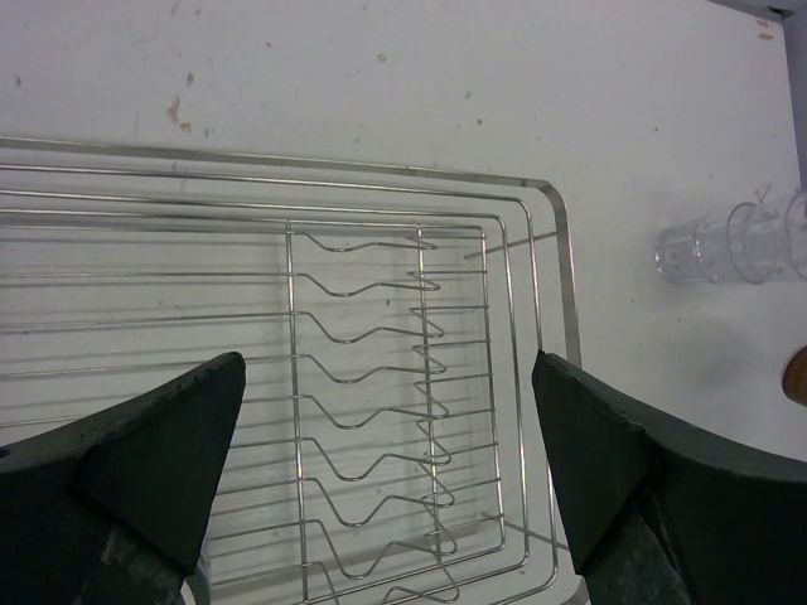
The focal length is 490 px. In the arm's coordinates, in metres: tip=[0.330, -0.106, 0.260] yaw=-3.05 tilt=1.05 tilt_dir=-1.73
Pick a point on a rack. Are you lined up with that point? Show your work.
Rack: at (366, 286)
Spot straight below the gripper: (265, 384)
Error right in the picture ≈ 0.079 m
Error up in the picture ≈ 0.081 m
Picture right, in the arm's axes = (cos(yaw), sin(yaw)) = (cos(-3.05), sin(-3.05)) = (-0.996, -0.091)
Picture up, in the arm's axes = (-sin(yaw), cos(yaw)) = (0.091, -0.996)
Move = error right · picture right + error up · picture up = 0.079 · (-0.996, -0.091) + 0.081 · (0.091, -0.996) = (-0.071, -0.088) m
New position = tip + move = (0.330, -0.106) + (-0.071, -0.088) = (0.259, -0.194) m
Distance to move = √((-0.071)² + (-0.088)²) = 0.113 m
Lined up (within 0.02 m)? 0.113 ≥ 0.02, so no
